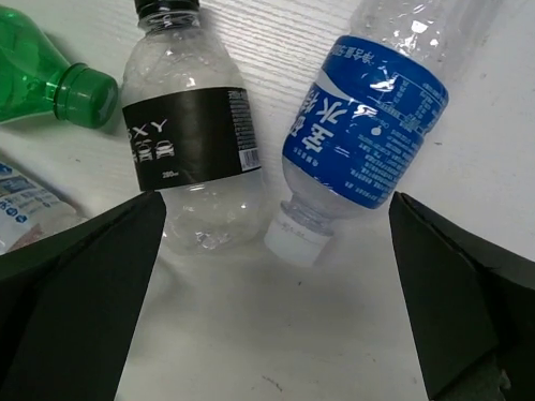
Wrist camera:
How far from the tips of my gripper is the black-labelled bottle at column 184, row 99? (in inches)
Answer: Roughly 2.9 inches.
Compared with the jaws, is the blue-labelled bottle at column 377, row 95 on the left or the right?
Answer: From what I can see, right.
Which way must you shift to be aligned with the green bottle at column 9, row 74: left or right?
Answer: Pretty sure it's left.
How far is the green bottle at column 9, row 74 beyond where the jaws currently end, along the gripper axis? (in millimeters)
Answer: Around 75 millimeters forward.
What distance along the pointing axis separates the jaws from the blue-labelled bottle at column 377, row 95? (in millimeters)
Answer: 60 millimeters forward.
